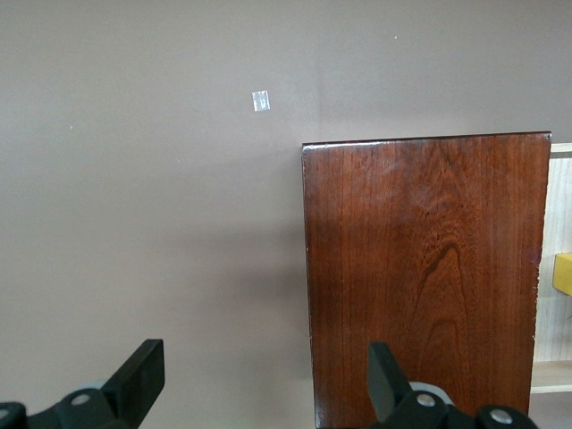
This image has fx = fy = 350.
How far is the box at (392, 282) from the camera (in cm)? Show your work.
True size: about 25.4 cm
Edge pixels: (308, 286), (537, 276)
Size in pixels = sqrt((537 - 308)^2 + (286 - 276)^2) = 229 px
Depth = focal length * true size / size in pixels = 350 * 25.4 / 229 = 38.8 cm
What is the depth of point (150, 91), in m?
0.550
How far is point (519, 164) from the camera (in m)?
0.357
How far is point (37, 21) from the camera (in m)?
0.534
